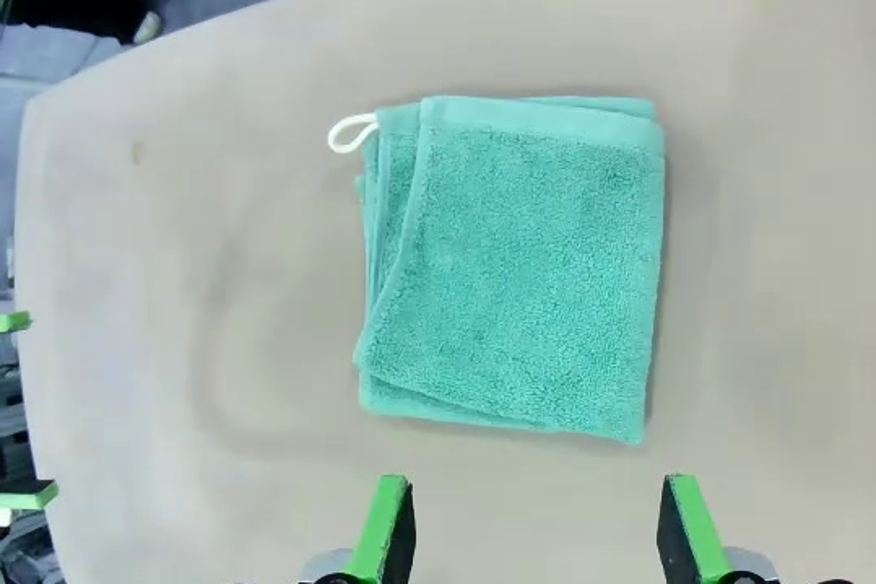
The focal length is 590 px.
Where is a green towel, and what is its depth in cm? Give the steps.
Location: (514, 212)
Endpoints: (501, 425), (514, 101)
Apparent size = sqrt((514 - 501)**2 + (425 - 101)**2) = 324 px
True size ~ 18.8 cm
Distance = focal length * true size / apparent size = 590 * 18.8 / 324 = 34.2 cm
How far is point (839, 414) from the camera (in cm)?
30.4
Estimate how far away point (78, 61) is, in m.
1.550
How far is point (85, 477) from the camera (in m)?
0.505
